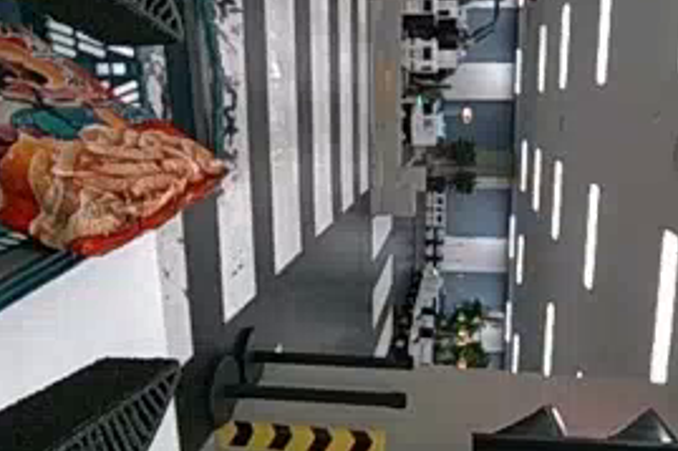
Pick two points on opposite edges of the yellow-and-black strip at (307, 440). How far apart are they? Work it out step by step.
Actual span: about 78.3 cm
Edges: (217, 435), (383, 446)
Span in pixels = sqrt((383 - 217)^2 + (446 - 435)^2) = 166 px
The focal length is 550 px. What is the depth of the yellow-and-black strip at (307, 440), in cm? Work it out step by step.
Depth = focal length * actual span / span in pixels = 550 * 78.3 / 166 = 259.4 cm
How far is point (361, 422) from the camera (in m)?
2.635
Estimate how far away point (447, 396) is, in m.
2.867
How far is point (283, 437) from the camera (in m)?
2.521
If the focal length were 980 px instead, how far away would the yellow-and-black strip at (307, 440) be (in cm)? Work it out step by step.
Depth = focal length * actual span / span in pixels = 980 * 78.3 / 166 = 462.3 cm
